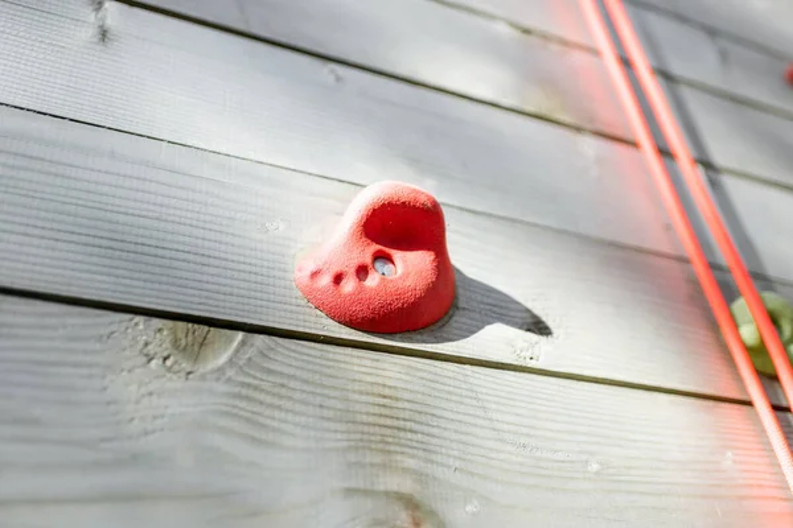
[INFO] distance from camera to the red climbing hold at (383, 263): 795 millimetres
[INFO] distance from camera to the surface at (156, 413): 685 millimetres
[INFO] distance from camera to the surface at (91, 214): 742 millimetres
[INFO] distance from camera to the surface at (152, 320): 716 millimetres
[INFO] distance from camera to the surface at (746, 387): 888 millimetres
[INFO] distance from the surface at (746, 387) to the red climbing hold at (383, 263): 320 millimetres
